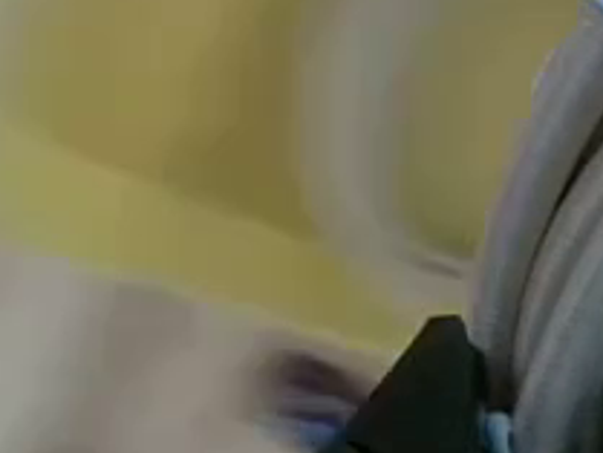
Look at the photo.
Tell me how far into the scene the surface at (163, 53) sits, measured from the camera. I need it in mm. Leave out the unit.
267
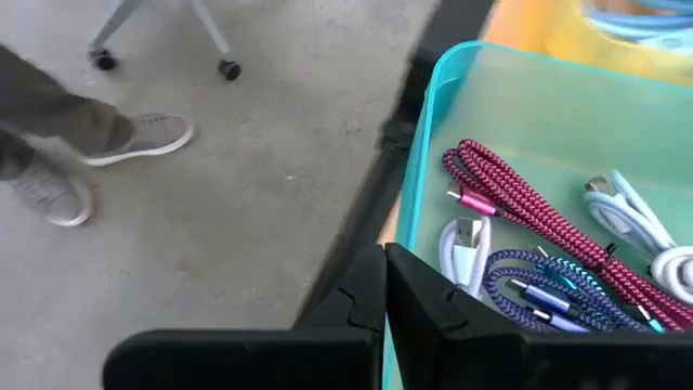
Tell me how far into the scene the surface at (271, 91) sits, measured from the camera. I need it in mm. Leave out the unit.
1095
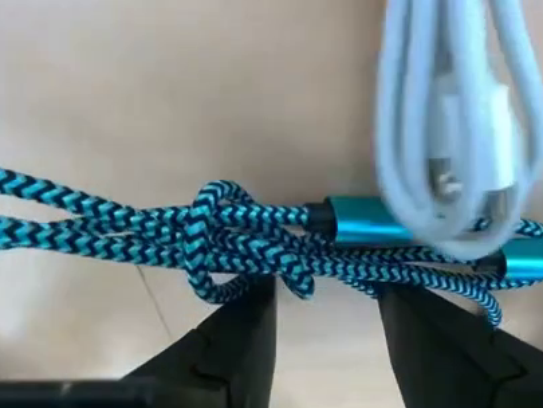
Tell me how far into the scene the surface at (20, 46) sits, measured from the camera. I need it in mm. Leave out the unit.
79
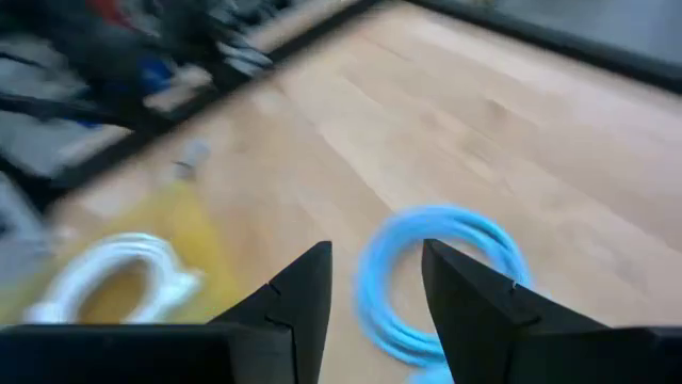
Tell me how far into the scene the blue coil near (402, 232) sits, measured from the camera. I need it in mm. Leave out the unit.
347
